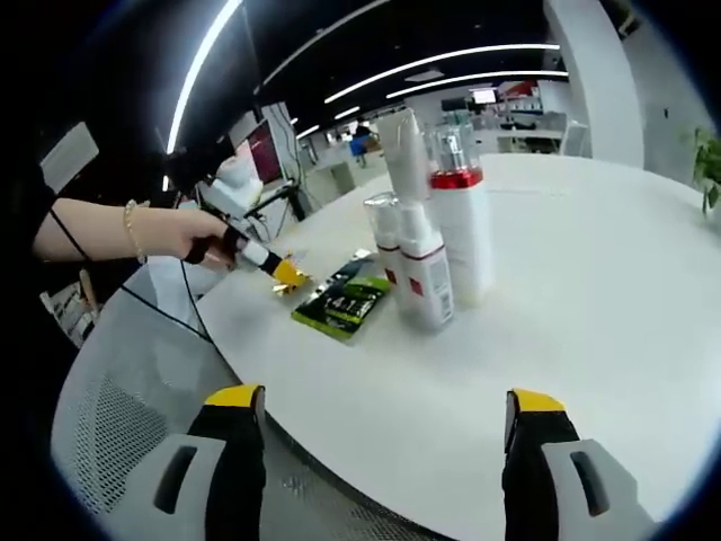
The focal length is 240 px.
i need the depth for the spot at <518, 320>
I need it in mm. The camera is 191 millimetres from the spot at <518, 320>.
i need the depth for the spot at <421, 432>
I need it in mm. I'd say 142 millimetres.
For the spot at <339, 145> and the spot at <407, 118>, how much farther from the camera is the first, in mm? It's 2905 millimetres deeper.
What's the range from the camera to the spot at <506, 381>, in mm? Estimated at 150 millimetres.
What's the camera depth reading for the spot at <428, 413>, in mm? It's roughly 153 millimetres from the lens.
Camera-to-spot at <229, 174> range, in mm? It's roughly 240 millimetres from the lens.
